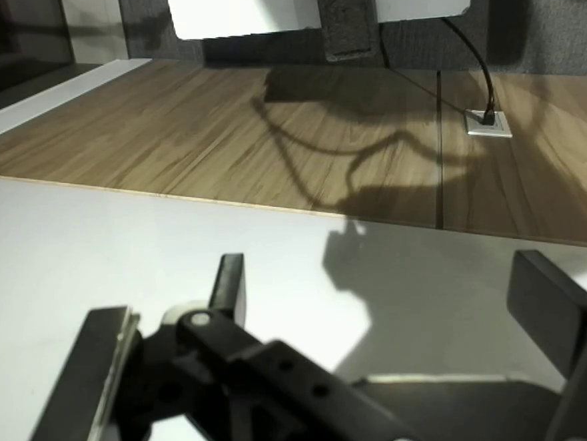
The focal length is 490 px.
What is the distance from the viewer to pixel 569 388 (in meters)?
0.087

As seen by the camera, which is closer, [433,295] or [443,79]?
[433,295]

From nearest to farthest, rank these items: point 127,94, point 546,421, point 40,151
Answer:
point 546,421, point 40,151, point 127,94

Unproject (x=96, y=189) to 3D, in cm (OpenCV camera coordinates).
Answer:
(-32.6, -5.2, 81.0)

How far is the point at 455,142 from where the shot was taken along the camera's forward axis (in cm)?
94.1

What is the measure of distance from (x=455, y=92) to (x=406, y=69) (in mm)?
239

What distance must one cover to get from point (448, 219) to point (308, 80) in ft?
2.473

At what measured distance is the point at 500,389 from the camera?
0.095 metres

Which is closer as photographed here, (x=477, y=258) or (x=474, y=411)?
(x=474, y=411)

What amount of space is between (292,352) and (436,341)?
45.2cm

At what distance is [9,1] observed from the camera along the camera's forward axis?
1446mm

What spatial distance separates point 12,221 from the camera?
0.730m

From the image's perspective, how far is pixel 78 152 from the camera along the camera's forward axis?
0.945m

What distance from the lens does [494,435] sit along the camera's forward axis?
0.083m

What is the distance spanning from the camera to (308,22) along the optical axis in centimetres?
48.2

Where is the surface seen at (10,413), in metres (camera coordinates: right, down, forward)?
(-0.257, 0.176, 0.445)

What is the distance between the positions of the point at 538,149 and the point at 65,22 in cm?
150.4

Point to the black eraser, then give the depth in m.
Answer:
(343, 19), 0.442 m
